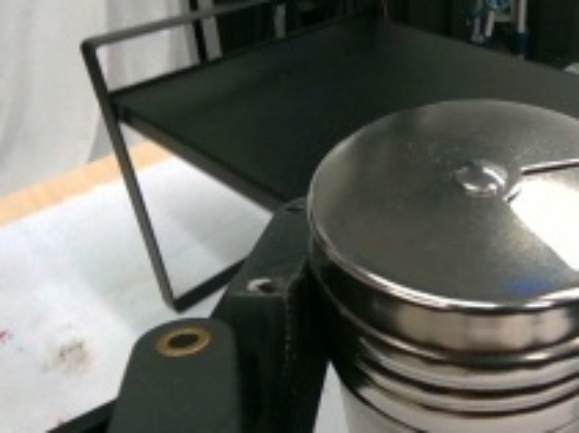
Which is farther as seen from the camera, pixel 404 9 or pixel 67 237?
pixel 404 9

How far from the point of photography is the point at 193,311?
418 millimetres

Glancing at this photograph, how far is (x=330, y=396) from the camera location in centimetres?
34.4

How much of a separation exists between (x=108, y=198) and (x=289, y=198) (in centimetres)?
33.3

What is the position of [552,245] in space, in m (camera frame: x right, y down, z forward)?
(0.028, 0.003, 0.060)

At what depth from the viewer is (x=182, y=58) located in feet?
6.356

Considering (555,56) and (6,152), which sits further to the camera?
(555,56)

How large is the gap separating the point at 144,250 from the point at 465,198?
0.432 m

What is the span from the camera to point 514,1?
7.215ft

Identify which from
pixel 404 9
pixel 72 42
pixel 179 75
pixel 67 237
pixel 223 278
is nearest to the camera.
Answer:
pixel 179 75

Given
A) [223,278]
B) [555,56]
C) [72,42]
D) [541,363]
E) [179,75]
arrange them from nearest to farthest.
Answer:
[541,363], [179,75], [223,278], [72,42], [555,56]

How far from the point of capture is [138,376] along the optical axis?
65 mm

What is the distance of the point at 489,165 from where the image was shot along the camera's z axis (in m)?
0.073

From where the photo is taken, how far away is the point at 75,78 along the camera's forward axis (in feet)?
5.676

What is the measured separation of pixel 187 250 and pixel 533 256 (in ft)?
1.402

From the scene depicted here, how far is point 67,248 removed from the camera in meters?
0.494

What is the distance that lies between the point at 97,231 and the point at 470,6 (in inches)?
75.85

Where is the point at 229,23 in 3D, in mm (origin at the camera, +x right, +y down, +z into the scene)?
(-184, -619, 1961)

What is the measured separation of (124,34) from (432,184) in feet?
0.989

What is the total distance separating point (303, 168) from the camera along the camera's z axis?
26.9 centimetres

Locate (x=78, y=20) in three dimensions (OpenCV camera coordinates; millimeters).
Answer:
(-536, -512, 1665)

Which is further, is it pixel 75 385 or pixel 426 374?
pixel 75 385

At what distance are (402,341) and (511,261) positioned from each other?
0.046ft
